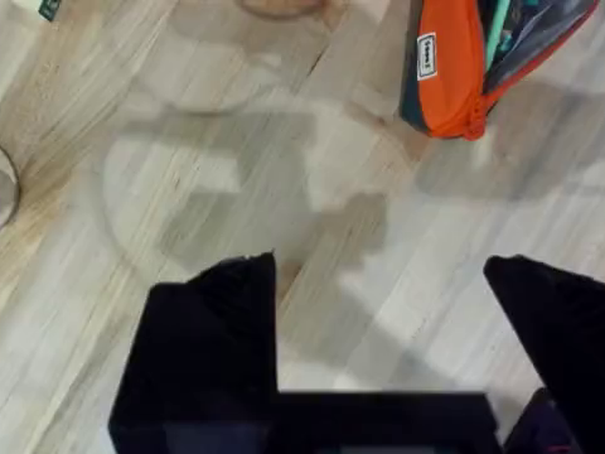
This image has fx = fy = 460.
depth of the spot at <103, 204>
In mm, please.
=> Approximately 426 mm.
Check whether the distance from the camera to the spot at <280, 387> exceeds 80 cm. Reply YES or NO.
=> NO.
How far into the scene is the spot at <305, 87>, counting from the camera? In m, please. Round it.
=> Approximately 0.44 m.
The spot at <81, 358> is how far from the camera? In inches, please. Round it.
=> Approximately 17 in.
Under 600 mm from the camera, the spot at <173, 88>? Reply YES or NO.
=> YES.
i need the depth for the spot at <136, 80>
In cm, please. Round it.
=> Approximately 42 cm.
